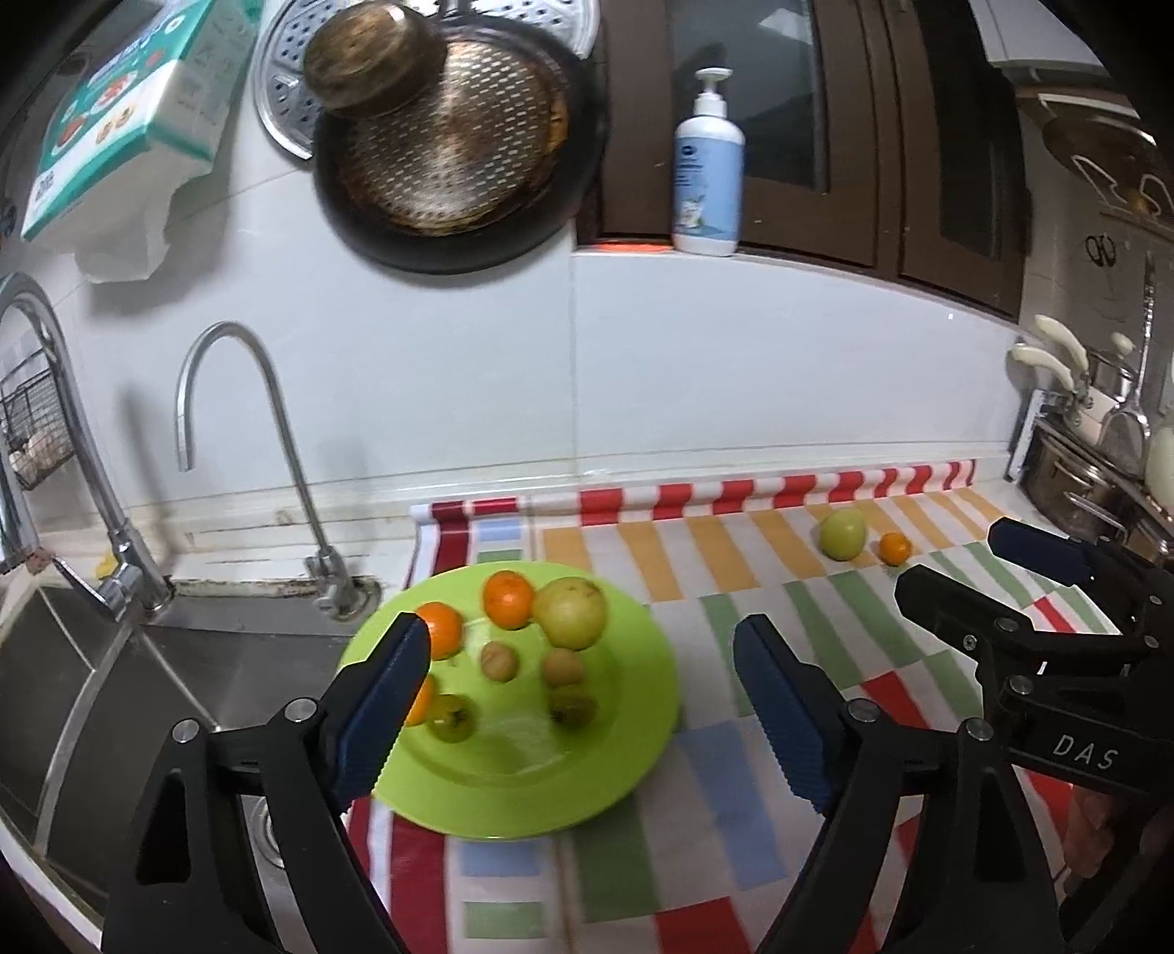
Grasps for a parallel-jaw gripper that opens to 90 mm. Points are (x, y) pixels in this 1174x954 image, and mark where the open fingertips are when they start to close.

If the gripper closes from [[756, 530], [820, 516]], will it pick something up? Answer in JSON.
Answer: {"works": false, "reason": "misses"}

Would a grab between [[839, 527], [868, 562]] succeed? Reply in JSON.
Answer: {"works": true}

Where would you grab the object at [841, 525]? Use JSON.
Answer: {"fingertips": [[806, 534], [873, 553]]}

